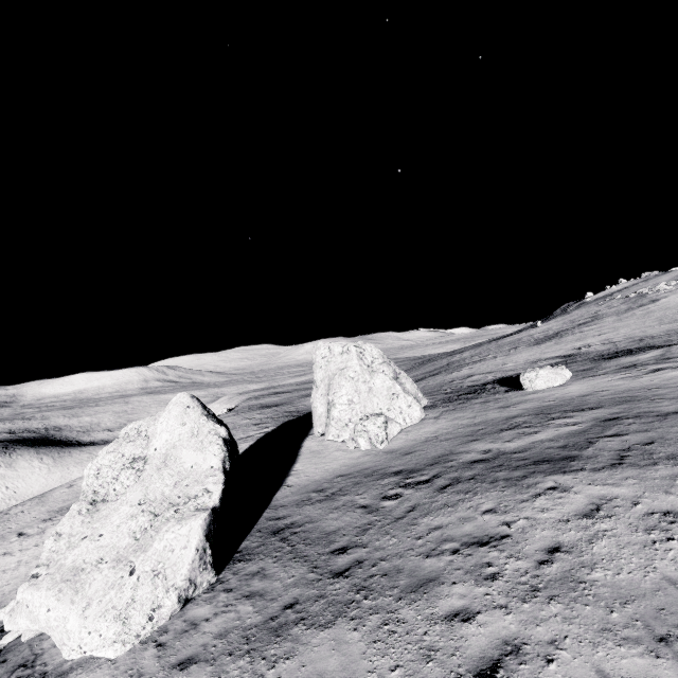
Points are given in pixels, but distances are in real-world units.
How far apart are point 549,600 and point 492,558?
1.35 meters

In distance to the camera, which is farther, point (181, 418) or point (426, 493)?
point (181, 418)

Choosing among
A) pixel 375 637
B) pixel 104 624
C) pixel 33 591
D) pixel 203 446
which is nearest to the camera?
pixel 375 637

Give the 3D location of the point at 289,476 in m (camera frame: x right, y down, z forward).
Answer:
(-2.55, 7.11, 17.56)

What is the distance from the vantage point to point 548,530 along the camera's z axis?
7332 millimetres

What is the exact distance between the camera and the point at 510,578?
651 cm

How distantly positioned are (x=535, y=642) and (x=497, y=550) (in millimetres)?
2101

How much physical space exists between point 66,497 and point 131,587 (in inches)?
1187

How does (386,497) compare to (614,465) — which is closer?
(614,465)

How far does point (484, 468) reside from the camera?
36.3 ft

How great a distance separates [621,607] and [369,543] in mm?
5584

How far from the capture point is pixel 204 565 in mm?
9719

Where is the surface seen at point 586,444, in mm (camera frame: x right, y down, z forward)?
(7747, 3301, 10617)

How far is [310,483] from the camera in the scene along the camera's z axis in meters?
15.7

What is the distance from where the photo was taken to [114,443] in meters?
13.2

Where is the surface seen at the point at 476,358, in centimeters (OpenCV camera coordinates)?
(1709, 244, 4222)

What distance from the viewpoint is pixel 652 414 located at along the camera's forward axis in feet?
38.7

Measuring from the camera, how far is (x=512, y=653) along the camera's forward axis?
518 cm

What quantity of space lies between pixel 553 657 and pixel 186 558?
865 cm

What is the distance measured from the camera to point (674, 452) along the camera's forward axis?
884 cm

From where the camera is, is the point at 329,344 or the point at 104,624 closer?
the point at 104,624

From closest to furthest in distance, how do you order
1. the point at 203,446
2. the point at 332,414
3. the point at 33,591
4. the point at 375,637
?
the point at 375,637 < the point at 33,591 < the point at 203,446 < the point at 332,414

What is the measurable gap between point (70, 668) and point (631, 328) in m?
42.9
